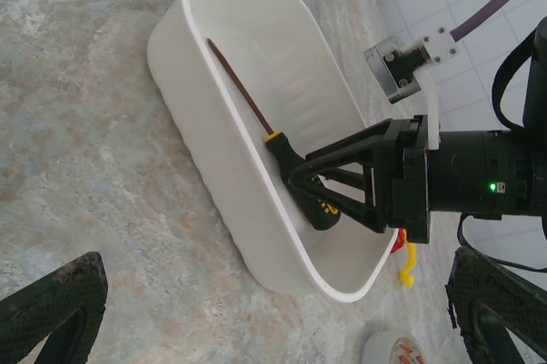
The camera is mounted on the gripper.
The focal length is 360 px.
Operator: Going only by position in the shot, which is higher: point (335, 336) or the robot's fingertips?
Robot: The robot's fingertips are higher in the shot.
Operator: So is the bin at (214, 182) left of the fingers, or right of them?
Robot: The answer is left.
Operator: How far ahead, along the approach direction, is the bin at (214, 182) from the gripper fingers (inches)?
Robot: 5.1 in forward.
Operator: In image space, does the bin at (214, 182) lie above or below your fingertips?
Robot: The bin at (214, 182) appears above the fingertips in the picture.
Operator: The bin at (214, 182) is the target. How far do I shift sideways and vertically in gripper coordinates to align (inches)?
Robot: Move 1.6 in left and 2.2 in down.
